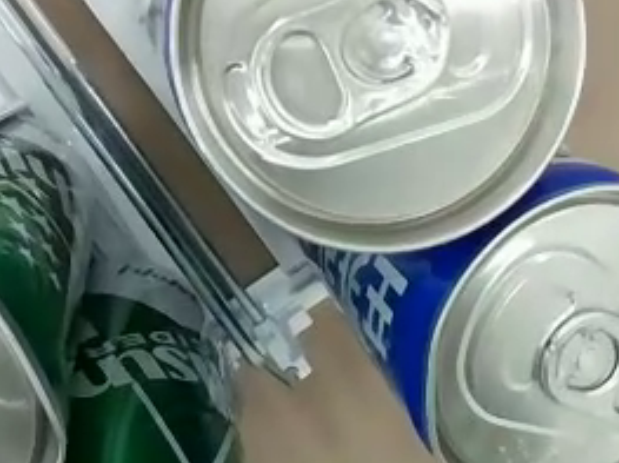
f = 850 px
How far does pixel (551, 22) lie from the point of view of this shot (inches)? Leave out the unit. 4.1
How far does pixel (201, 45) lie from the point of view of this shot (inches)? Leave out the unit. 3.8
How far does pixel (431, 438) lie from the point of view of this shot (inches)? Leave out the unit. 4.5
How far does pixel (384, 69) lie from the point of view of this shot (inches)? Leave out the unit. 3.9
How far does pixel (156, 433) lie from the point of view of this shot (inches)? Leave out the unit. 5.5
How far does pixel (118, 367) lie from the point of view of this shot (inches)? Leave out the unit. 6.4
